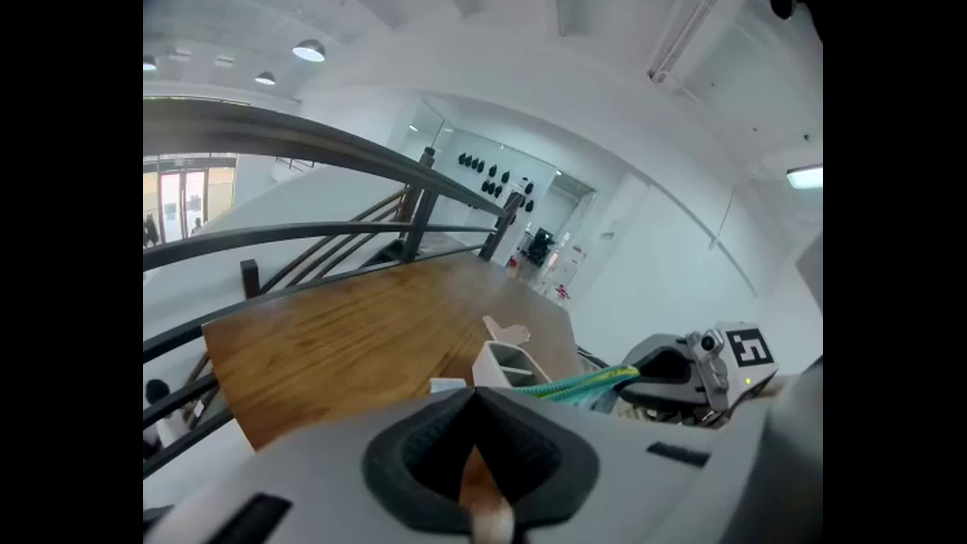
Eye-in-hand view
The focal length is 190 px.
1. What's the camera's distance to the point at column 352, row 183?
1.8 m
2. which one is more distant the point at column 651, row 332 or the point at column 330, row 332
the point at column 651, row 332
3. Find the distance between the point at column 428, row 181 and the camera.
0.7 m
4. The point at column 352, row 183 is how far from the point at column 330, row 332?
2.3 m
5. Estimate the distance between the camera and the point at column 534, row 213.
4.0 m
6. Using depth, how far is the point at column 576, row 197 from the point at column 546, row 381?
5.3 m
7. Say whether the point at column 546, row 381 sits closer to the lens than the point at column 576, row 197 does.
yes
